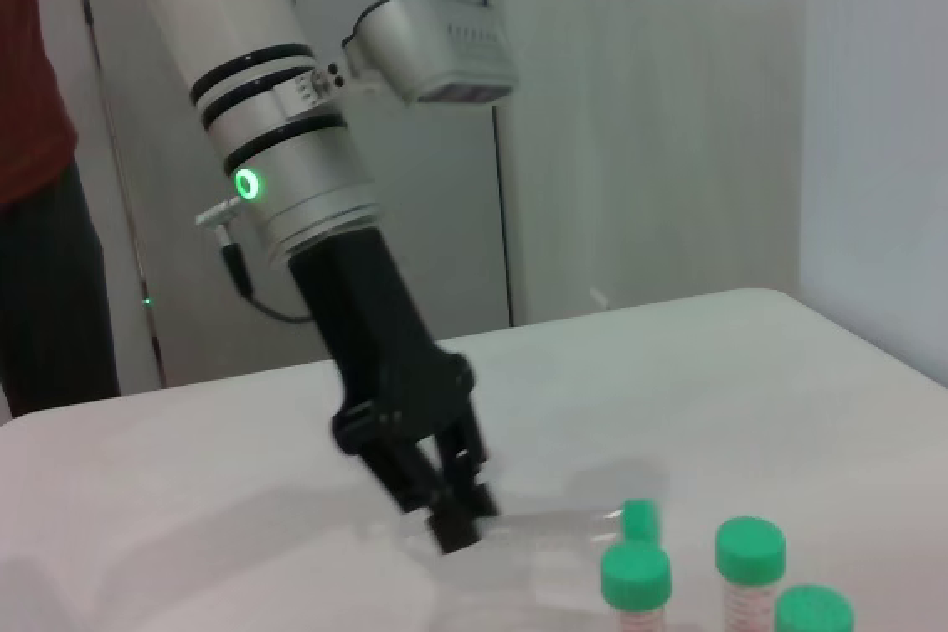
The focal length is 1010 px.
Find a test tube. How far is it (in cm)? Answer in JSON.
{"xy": [749, 543], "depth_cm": 31.4}
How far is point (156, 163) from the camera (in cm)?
213.9
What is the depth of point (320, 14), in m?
2.130
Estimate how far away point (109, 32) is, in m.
2.037
